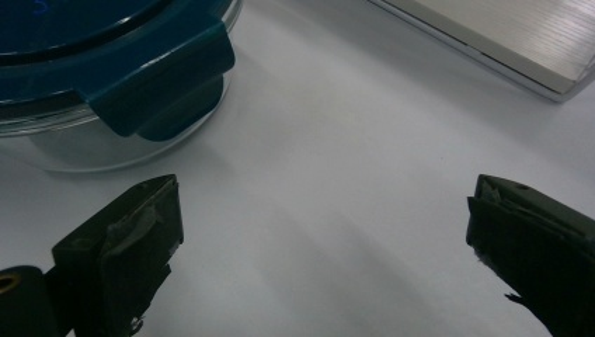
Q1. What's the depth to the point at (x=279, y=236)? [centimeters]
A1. 13.8 centimetres

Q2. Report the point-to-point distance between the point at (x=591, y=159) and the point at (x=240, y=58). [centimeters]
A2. 20.7 centimetres

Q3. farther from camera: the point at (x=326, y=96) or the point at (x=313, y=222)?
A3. the point at (x=326, y=96)

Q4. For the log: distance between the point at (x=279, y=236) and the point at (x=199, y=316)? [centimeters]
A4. 4.6 centimetres

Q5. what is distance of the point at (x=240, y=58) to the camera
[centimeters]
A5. 19.5 centimetres

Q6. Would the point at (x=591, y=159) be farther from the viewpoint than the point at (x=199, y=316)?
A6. yes

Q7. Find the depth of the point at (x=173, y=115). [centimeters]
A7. 14.0 centimetres

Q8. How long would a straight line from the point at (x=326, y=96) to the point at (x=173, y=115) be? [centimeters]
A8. 8.7 centimetres

